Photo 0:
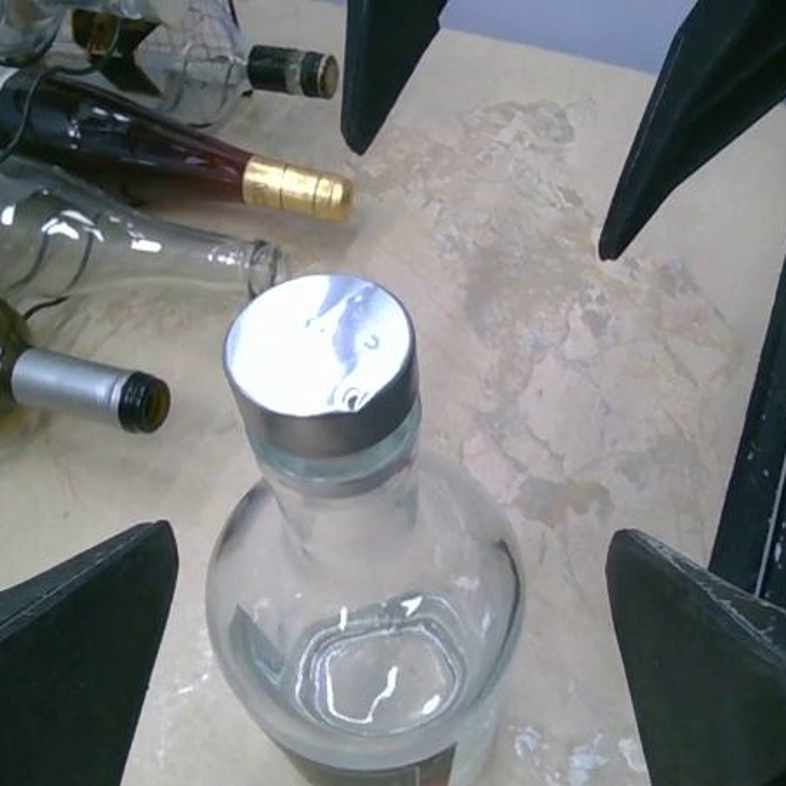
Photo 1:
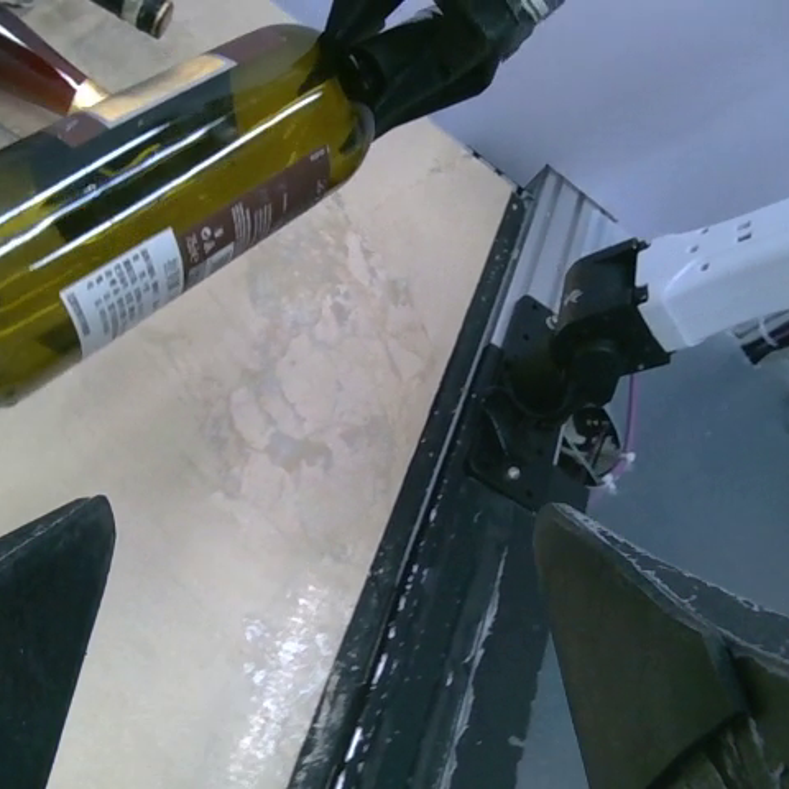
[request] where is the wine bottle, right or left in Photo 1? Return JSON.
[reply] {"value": "left"}
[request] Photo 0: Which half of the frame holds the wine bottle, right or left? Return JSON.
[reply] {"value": "left"}
